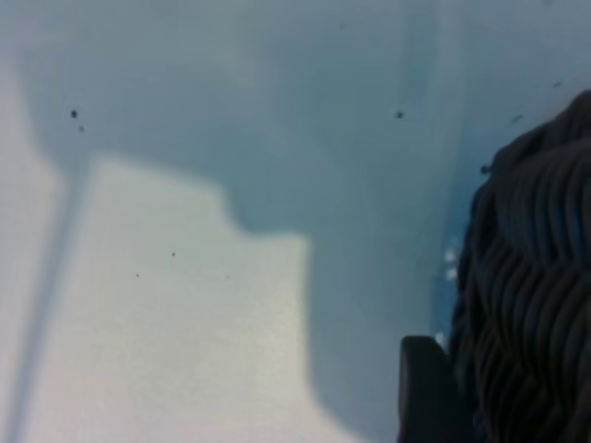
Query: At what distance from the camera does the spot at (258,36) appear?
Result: 133 millimetres
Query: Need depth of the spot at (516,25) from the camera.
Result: 136 millimetres
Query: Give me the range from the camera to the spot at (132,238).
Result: 150 millimetres
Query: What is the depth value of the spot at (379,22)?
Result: 134 millimetres
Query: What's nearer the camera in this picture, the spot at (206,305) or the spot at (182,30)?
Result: the spot at (182,30)
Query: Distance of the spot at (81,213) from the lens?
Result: 147 millimetres
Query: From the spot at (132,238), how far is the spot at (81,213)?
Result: 17 millimetres
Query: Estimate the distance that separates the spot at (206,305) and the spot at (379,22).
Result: 103 millimetres
